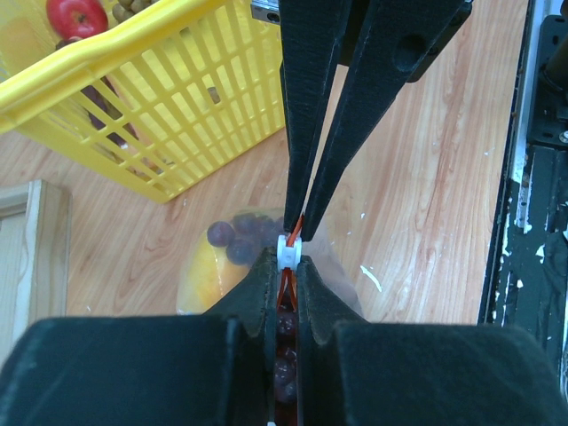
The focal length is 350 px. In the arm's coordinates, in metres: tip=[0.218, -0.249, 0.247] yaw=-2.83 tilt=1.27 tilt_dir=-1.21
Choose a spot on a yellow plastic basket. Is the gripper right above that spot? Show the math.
Yellow plastic basket: pixel (190, 66)
Spot straight below the gripper: (325, 318)
Gap right in the picture ≈ -0.091 m
Gap up in the picture ≈ 0.171 m
Picture right, in the arm's axes = (cos(yaw), sin(yaw)) = (cos(-2.83), sin(-2.83)) = (-0.952, -0.307)
Picture up, in the arm's axes = (-sin(yaw), cos(yaw)) = (0.307, -0.952)
Move = gap right * picture right + gap up * picture up = -0.091 * (-0.952, -0.307) + 0.171 * (0.307, -0.952) = (0.139, -0.135) m
New position = tip + move = (0.218, -0.249) + (0.139, -0.135) = (0.357, -0.384) m
Length of the move = sqrt(0.139^2 + (-0.135)^2) = 0.194 m
Lined up (within 0.02 m)? 0.194 >= 0.02, so no
